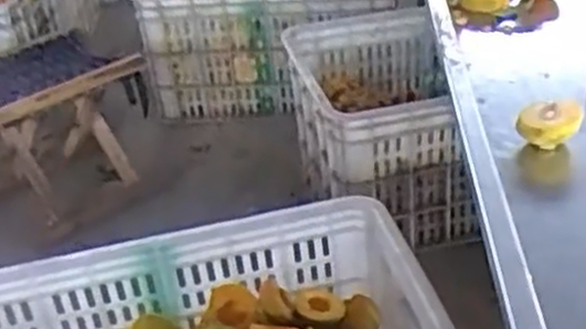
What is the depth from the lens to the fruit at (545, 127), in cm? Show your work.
Opposite edges: (515, 123), (582, 123)
Physical span parallel to the image plane ≈ 6.5 cm
Apparent span = 582 − 515 = 67 px
Focal length ≈ 830 px
Distance from the camera = focal length × physical span ÷ apparent span = 830 × 6.5 ÷ 67 = 80.5 cm
